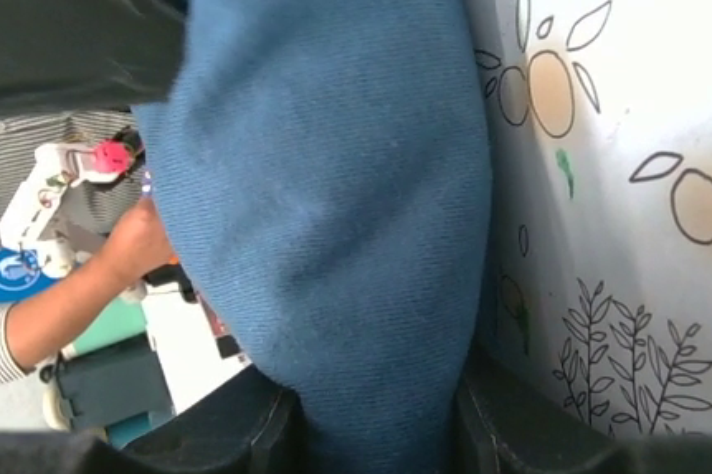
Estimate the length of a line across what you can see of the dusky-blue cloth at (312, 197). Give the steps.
Physical size ≈ 5.1 cm
Opposite edges: (176, 248), (485, 133)
Apparent size = √((485 − 176)² + (248 − 133)²) = 330 px
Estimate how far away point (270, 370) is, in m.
0.095
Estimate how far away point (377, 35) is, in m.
0.089
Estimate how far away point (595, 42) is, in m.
0.083
